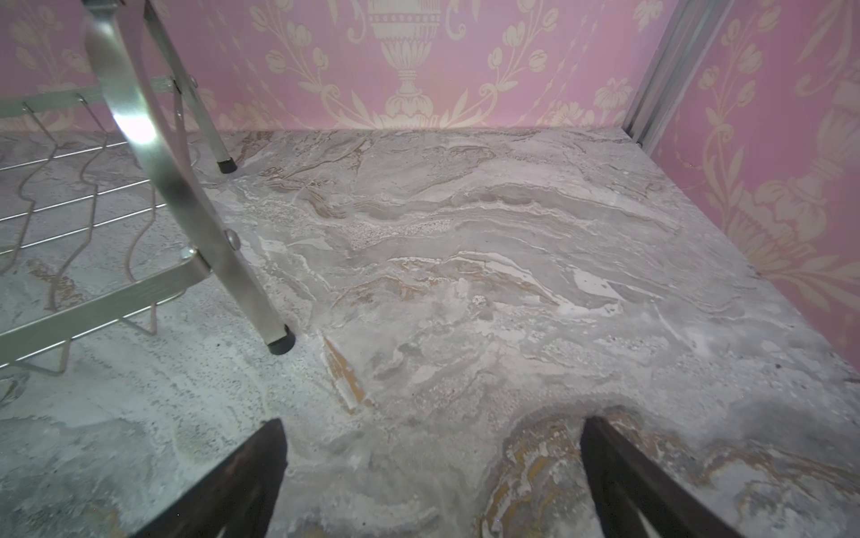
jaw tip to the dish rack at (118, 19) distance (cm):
18.3
